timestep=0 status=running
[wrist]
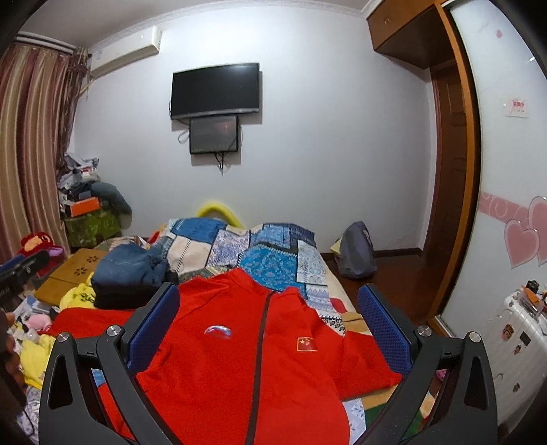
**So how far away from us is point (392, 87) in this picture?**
1.34 meters or so.

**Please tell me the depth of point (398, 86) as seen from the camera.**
Looks like 1.33 meters.

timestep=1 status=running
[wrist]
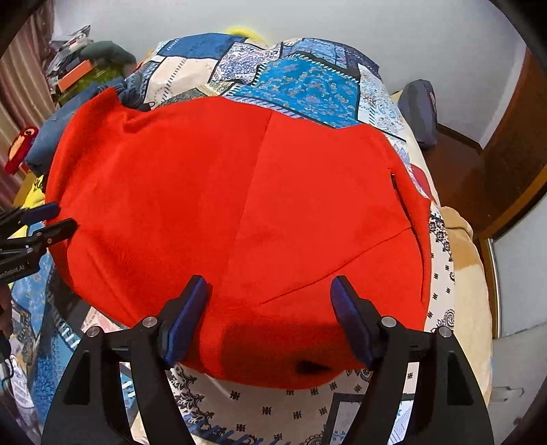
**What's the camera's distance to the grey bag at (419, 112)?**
Around 0.87 meters.

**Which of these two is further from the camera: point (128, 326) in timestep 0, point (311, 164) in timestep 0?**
That would be point (311, 164) in timestep 0.

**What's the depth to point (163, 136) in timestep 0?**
Maybe 1.47 meters.

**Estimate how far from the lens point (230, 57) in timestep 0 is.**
That's 1.27 meters.

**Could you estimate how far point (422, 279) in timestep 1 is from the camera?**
It's about 0.13 meters away.

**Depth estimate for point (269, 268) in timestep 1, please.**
Depth: 0.13 meters.

